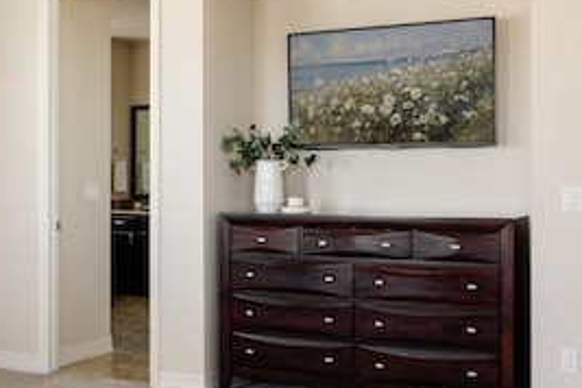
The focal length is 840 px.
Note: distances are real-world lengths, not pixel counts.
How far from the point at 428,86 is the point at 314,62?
694mm

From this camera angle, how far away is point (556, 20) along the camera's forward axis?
12.9 ft

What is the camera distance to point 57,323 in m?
5.22

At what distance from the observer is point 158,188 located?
15.7 ft

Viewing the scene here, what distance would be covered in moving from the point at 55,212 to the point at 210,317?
47.8 inches

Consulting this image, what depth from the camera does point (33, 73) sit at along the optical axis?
16.8 feet

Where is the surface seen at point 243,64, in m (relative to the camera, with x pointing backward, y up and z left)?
(-5.11, 0.79, 0.30)

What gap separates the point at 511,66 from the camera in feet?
15.4

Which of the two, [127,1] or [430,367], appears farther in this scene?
[127,1]

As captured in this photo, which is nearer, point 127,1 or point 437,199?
point 437,199

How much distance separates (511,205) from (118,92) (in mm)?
5256

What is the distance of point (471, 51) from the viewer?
4636 mm

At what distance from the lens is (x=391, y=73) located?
480 cm

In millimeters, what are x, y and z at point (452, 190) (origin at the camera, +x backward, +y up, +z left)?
(-4832, 22, -894)

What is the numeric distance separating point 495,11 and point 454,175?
924mm

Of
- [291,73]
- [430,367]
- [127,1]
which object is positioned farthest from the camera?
[127,1]

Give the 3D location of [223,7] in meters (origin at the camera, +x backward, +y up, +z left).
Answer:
(-4.86, 1.08, 0.40)

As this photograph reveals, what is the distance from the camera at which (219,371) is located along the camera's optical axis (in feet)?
15.7

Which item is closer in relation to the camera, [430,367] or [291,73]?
[430,367]

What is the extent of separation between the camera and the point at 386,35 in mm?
4813

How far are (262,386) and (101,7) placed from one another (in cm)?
272

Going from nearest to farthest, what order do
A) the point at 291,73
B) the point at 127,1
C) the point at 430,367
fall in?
the point at 430,367 → the point at 291,73 → the point at 127,1

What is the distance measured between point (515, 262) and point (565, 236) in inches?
10.7
